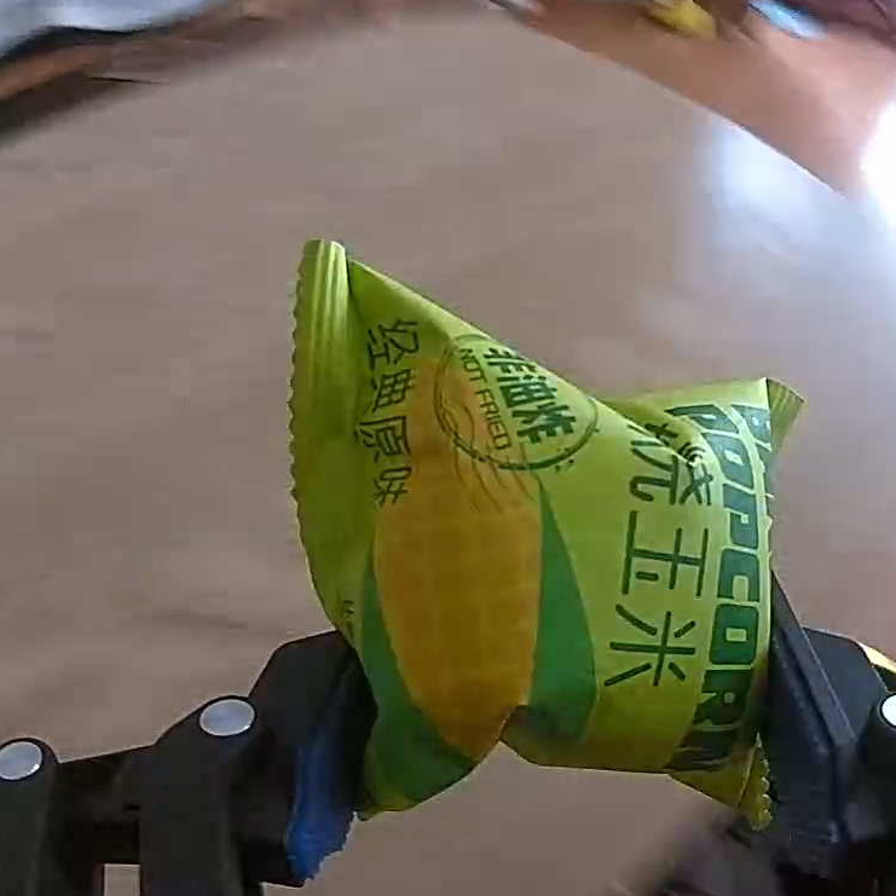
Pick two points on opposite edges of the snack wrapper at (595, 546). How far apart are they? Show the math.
Physical span ~ 5.9 cm
Endpoints: (299, 520), (769, 562)
Span in the image = sqrt((769 - 299)**2 + (562 - 520)**2) = 472 px
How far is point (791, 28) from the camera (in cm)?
200.2
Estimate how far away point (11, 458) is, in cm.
22.4
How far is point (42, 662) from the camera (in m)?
0.178
